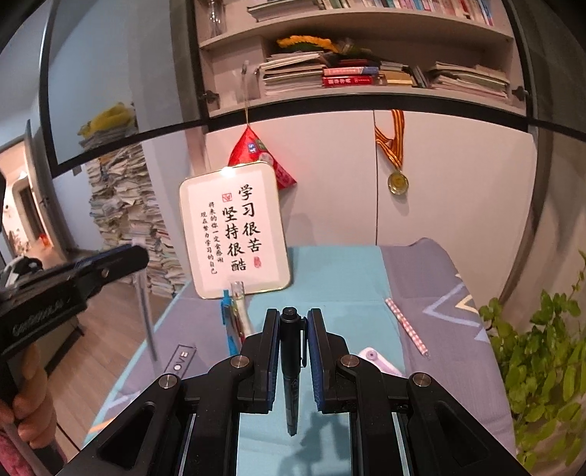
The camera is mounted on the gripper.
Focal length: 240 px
**Question:** What is the depth value of point [493, 280]?
Options: 97.5 cm | 61.4 cm
**Answer:** 61.4 cm

**Question:** The gold medal at [398, 183] is how far from the camera?
Options: 58.2 cm | 128.0 cm
**Answer:** 58.2 cm

**Question:** What depth does the camera see the flat dark case at [181, 361] at?
Options: 30.6 cm | 12.3 cm | 19.4 cm
**Answer:** 30.6 cm

